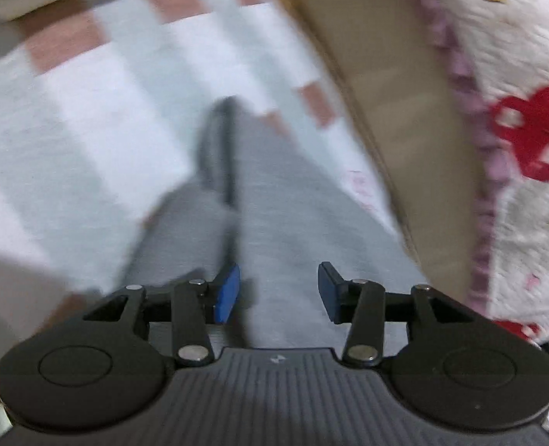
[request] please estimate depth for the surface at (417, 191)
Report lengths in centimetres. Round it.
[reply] 50 cm
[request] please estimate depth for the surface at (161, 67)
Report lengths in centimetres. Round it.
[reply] 20 cm
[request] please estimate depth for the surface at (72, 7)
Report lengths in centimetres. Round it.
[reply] 14 cm
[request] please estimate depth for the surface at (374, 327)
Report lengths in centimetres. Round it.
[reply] 7 cm
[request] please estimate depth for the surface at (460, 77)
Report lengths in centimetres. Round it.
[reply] 33 cm
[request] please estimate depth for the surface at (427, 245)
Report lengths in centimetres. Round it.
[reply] 56 cm
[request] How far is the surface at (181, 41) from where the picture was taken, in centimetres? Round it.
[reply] 22 cm
